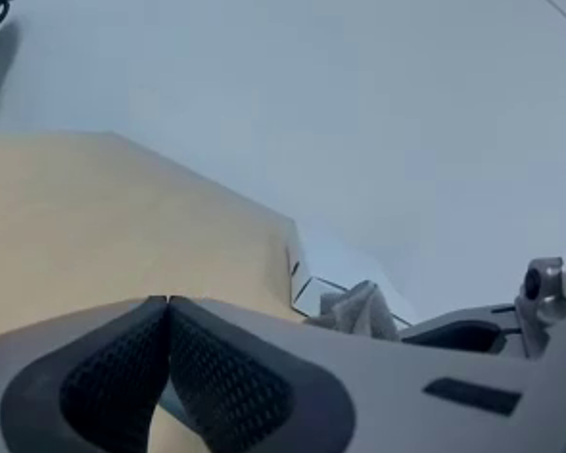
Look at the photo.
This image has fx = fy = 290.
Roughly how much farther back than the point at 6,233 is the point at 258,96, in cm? 78.5
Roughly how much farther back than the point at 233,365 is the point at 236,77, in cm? 91.1
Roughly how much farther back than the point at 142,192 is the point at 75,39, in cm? 28.9
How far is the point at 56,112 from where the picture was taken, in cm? 94.4
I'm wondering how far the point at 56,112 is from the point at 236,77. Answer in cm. 84.0
